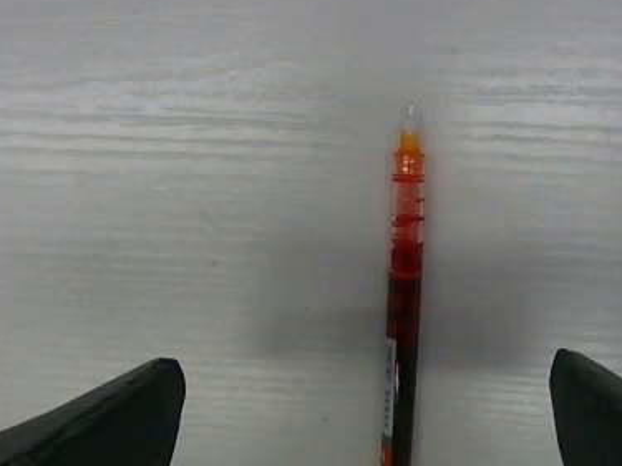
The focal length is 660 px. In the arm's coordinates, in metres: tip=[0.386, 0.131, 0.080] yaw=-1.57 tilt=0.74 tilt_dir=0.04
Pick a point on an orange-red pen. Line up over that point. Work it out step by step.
Orange-red pen: pixel (402, 330)
Where the gripper would land: (376, 329)
Gap right in the picture ≈ 0.008 m
Gap up in the picture ≈ 0.001 m
Picture right, in the arm's axes = (cos(yaw), sin(yaw)) = (cos(-1.57), sin(-1.57)) = (0.001, -1.000)
Picture up, in the arm's axes = (-sin(yaw), cos(yaw)) = (1.000, 0.001)
Move = gap right × picture right + gap up × picture up = 0.008 × (0.001, -1.000) + 0.001 × (1.000, 0.001) = (0.001, -0.008) m
Target = tip + move = (0.386, 0.131) + (0.001, -0.008) = (0.387, 0.123) m
Distance to move = √(0.001² + (-0.008)²) = 0.008 m
Already lined up (within 0.02 m)? 0.008 < 0.02, so yes
